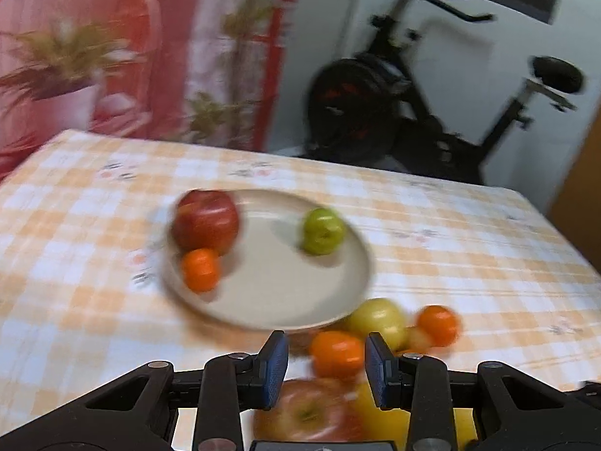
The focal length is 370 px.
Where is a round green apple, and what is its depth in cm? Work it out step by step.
Pixel: (322, 230)
Edge pixels: (323, 208), (323, 255)
Span in pixels = 255 − 208 = 47 px
Actual span ≈ 4.5 cm
Depth = focal length × actual span ÷ span in pixels = 370 × 4.5 ÷ 47 = 35.4 cm
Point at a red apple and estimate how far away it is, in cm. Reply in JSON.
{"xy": [205, 216], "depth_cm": 28.7}
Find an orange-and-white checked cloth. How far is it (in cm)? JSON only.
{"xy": [56, 303], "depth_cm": 24.4}
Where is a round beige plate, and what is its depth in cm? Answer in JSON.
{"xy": [270, 287], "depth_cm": 31.9}
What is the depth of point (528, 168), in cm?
133.1
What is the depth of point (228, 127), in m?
0.95
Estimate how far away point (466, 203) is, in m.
0.57
